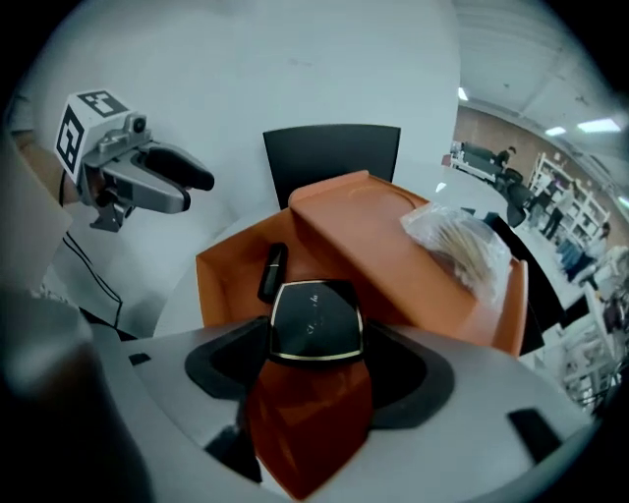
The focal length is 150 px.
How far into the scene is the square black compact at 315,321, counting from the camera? ~95 millimetres
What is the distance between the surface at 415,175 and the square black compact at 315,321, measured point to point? ~585 millimetres
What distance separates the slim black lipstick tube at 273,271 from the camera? ~158 millimetres
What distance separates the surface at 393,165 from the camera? ~255 millimetres
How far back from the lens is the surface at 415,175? ~439 millimetres
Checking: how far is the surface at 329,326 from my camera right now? ~93 millimetres
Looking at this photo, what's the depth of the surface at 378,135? ~211 millimetres
